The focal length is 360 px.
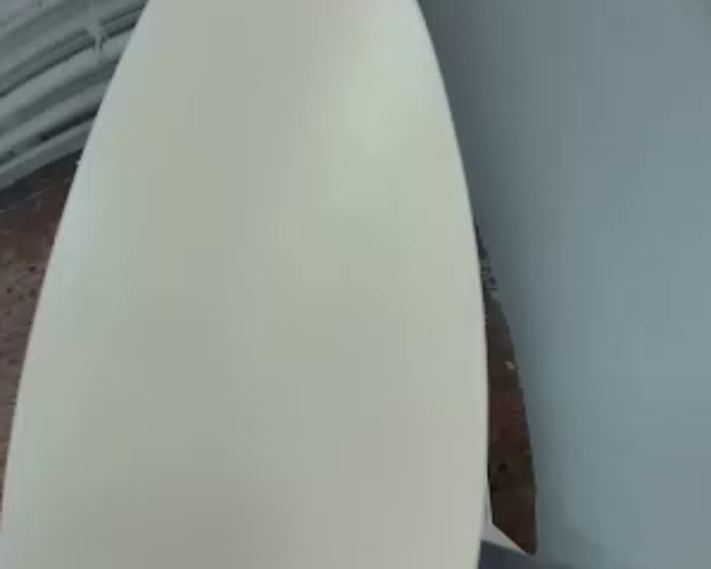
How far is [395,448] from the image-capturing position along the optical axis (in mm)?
52

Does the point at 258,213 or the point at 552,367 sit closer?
the point at 258,213

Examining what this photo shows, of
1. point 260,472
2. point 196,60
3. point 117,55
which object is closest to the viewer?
point 260,472

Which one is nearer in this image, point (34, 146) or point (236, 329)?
point (236, 329)

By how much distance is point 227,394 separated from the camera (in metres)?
0.047

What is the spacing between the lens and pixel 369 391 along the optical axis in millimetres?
53

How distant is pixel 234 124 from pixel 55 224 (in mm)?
1840

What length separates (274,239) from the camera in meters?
0.058

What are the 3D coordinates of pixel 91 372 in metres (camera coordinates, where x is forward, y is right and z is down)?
(0.043, -0.039, 0.013)

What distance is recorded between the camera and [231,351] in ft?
0.163

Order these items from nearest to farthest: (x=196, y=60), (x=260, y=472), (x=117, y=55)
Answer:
(x=260, y=472)
(x=196, y=60)
(x=117, y=55)

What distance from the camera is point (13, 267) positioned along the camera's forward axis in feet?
3.964

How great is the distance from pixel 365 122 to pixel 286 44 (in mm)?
29

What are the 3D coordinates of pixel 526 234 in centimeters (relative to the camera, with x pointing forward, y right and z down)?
(122.3, 56.6, -16.6)

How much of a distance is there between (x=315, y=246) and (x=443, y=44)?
1576 mm

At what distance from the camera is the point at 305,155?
65mm

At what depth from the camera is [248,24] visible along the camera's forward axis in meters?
0.077

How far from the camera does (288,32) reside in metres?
0.079

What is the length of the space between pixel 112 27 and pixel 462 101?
1532mm

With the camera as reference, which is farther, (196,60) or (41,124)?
(41,124)

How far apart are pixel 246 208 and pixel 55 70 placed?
1.656 metres

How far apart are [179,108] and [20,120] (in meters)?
1.877

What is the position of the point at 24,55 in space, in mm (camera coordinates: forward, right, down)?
(1078, -1423, -1170)
